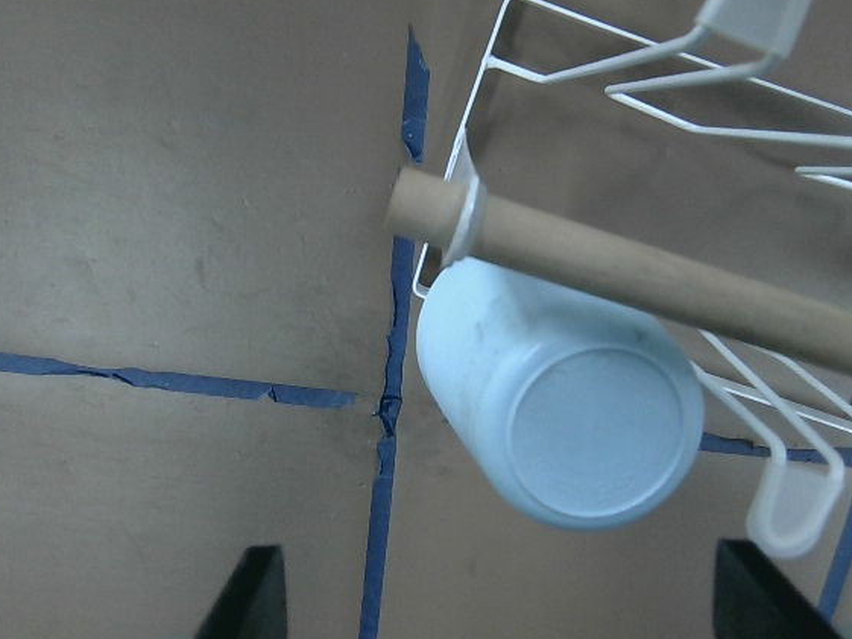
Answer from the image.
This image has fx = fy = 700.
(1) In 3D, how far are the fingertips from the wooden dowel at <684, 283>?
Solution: 75 mm
